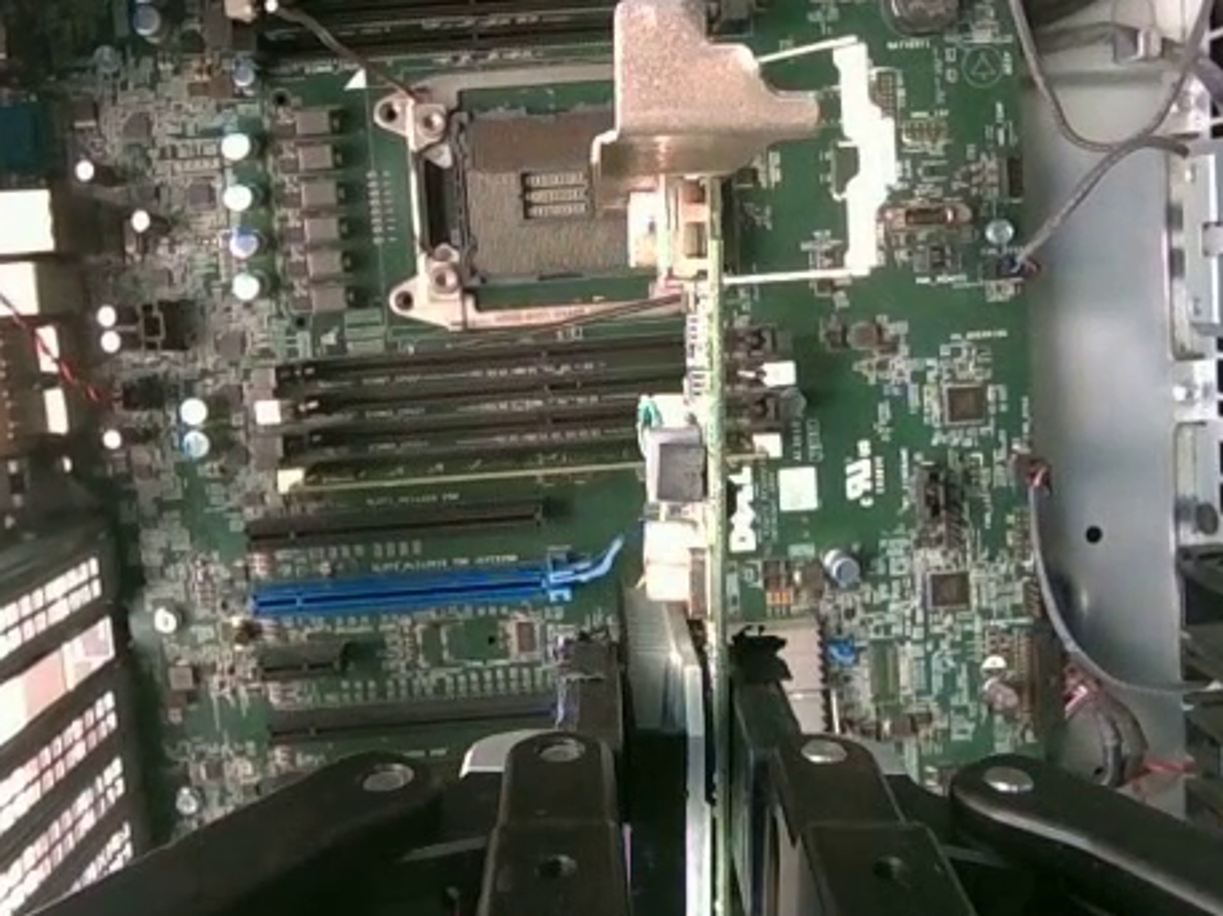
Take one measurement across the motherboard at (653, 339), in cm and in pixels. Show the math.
Real size ≈ 28.3 cm
Opposite edges: (90, 373), (1023, 317)
Apparent size = √((1023 − 90)² + (373 − 317)²) = 935 px
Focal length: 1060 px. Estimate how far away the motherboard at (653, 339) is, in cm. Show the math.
Distance = focal length × real size / apparent size = 1060 × 28.3 / 935 = 32.1 cm
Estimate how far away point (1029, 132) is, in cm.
32.3
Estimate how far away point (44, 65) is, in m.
0.31
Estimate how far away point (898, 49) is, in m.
0.32
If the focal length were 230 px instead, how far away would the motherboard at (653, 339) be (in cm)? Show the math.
Distance = focal length × real size / apparent size = 230 × 28.3 / 935 = 7.0 cm
